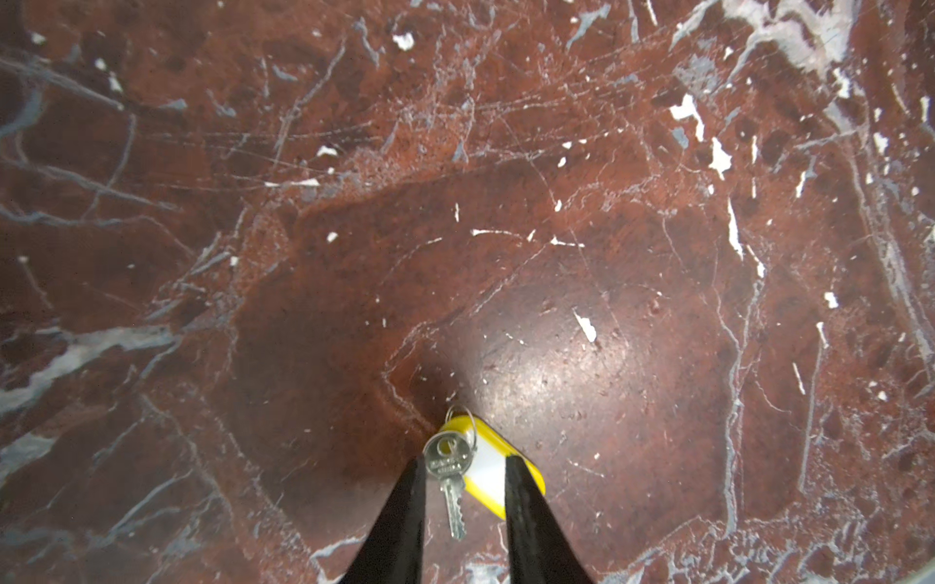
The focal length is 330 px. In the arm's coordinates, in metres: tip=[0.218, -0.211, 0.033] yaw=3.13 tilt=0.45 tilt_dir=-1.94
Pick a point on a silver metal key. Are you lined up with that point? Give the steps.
Silver metal key: at (449, 455)
Where the gripper would land: (454, 450)
Gap right in the image ≈ -0.001 m
Gap up in the image ≈ -0.001 m
Image right, in the arm's axes = (cos(yaw), sin(yaw)) = (cos(3.13), sin(3.13)) = (-1.000, 0.012)
Image up, in the arm's axes = (-sin(yaw), cos(yaw)) = (-0.012, -1.000)
Move = gap right · image right + gap up · image up = -0.001 · (-1.000, 0.012) + (-0.001) · (-0.012, -1.000) = (0.001, 0.001) m
New position = tip + move = (0.218, -0.211) + (0.001, 0.001) = (0.219, -0.210) m
Distance to move = √(0.001² + 0.001²) = 0.001 m
Lined up (within 0.02 m)? 0.001 < 0.02, so yes
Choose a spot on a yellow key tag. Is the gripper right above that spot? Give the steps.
Yellow key tag: at (485, 477)
Where the gripper would land: (454, 450)
Gap right in the image ≈ 0.011 m
Gap up in the image ≈ -0.010 m
Image right, in the arm's axes = (cos(yaw), sin(yaw)) = (cos(3.13), sin(3.13)) = (-1.000, 0.012)
Image up, in the arm's axes = (-sin(yaw), cos(yaw)) = (-0.012, -1.000)
Move = gap right · image right + gap up · image up = 0.011 · (-1.000, 0.012) + (-0.010) · (-0.012, -1.000) = (-0.011, 0.010) m
New position = tip + move = (0.218, -0.211) + (-0.011, 0.010) = (0.207, -0.201) m
Distance to move = √((-0.011)² + 0.010²) = 0.015 m
Lined up (within 0.02 m)? 0.015 < 0.02, so yes
